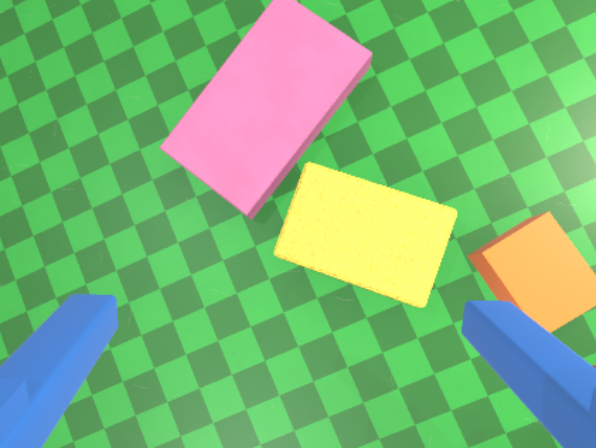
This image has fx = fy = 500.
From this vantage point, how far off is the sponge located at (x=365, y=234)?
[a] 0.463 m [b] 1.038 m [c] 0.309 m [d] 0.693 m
c

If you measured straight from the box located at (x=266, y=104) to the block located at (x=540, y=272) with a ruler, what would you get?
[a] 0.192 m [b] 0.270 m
a

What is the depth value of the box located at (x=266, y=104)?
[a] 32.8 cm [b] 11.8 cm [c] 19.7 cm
a

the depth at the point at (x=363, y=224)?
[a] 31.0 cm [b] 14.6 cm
a

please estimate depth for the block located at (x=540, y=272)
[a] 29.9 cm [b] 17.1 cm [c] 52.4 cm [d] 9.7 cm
a

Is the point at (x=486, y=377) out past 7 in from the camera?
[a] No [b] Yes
b

